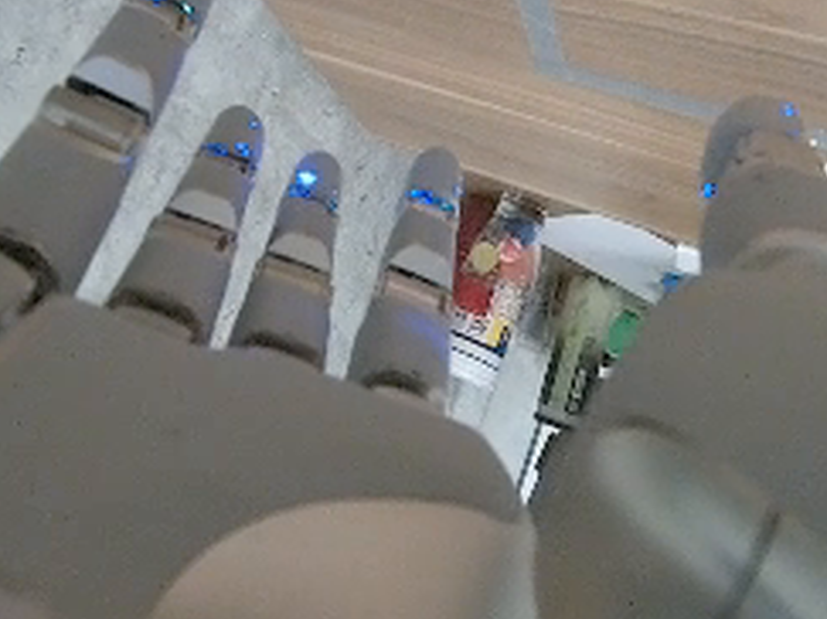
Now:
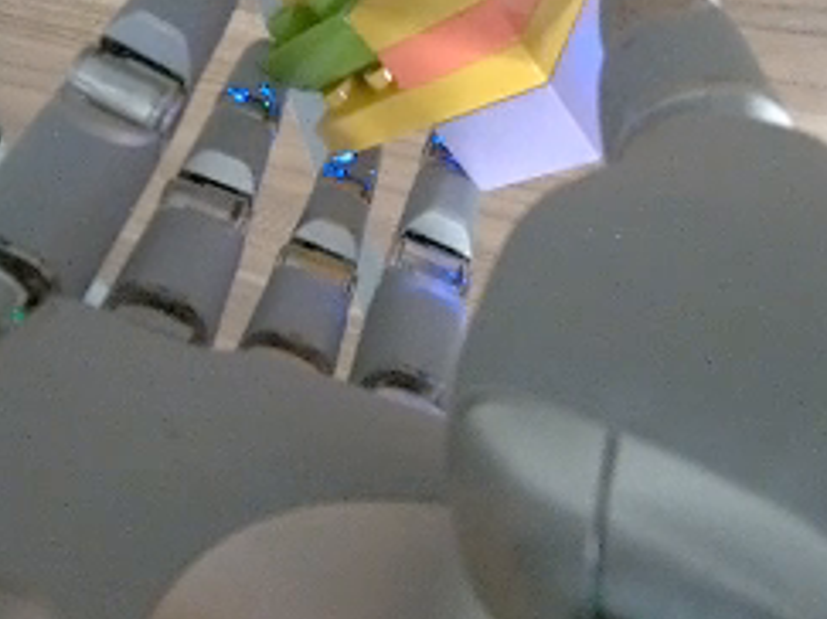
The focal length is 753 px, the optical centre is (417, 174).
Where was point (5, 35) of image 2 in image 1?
out of view
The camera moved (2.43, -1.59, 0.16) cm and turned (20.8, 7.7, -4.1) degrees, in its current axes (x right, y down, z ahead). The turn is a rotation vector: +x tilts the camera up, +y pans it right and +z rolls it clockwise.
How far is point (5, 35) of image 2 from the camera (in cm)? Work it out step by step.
In image 1: out of view, so can't triangulate
Depth by eye: about 33.6 cm
